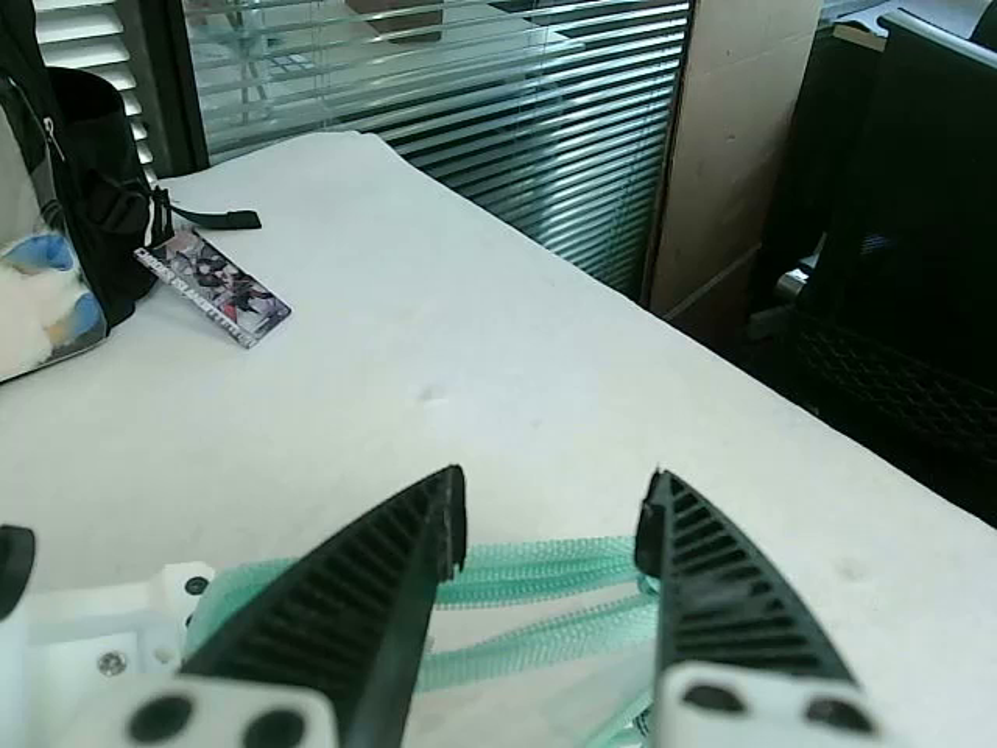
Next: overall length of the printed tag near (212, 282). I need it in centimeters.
9.1 cm
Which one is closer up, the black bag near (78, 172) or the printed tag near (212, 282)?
The black bag
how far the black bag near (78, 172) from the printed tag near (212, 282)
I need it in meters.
0.101 m
